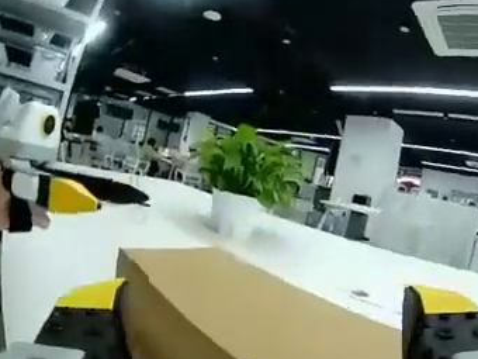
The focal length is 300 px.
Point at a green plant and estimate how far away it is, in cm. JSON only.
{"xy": [242, 164], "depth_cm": 85.0}
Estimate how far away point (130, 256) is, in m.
0.27
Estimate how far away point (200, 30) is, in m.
3.50
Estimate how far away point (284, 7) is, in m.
2.74
